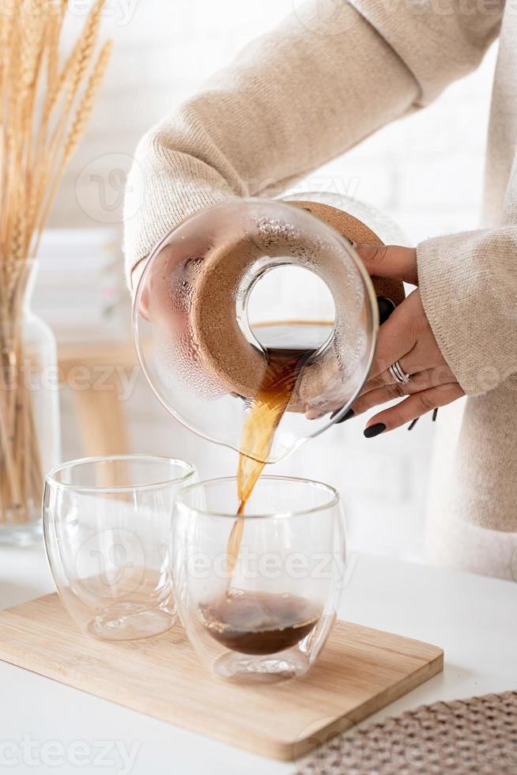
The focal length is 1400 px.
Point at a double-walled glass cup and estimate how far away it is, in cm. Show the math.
Location: (258, 574)
Endpoints: (254, 682), (263, 476)
Size in the image = sqrt((263 - 254)^2 + (682 - 476)^2) = 206 px
Physical size ≈ 10.0 cm
Distance = focal length * physical size / size in the image = 1400 * 10.0 / 206 = 68.0 cm
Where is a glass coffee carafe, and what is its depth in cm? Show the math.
Location: (263, 316)
Endpoints: (173, 413), (365, 205)
Size in the image = sqrt((365 - 173)^2 + (413 - 205)^2) = 283 px
Physical size ≈ 14.8 cm
Distance = focal length * physical size / size in the image = 1400 * 14.8 / 283 = 73.2 cm
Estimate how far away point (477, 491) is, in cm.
84.6
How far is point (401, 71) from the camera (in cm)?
94.5
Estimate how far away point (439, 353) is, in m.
0.748
